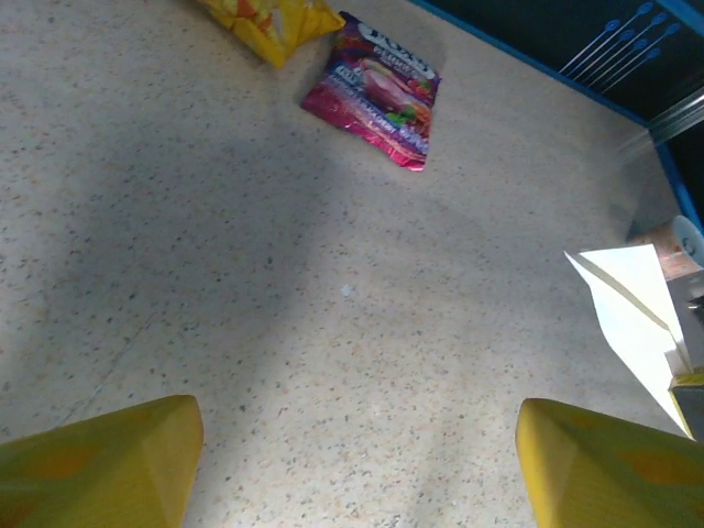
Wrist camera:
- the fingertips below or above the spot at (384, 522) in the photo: above
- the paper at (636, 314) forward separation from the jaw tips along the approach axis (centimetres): 18.0
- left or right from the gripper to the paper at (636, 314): right
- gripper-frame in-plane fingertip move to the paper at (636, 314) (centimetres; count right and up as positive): [19.1, -9.1]
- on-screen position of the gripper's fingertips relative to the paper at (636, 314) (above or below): below
